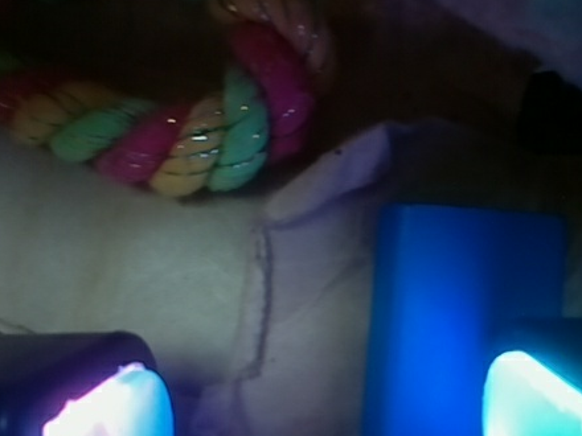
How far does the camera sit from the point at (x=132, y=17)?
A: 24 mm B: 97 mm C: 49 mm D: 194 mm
B: 97 mm
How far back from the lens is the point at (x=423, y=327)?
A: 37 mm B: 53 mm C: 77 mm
C: 77 mm
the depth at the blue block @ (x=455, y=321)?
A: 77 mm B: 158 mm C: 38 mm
A: 77 mm
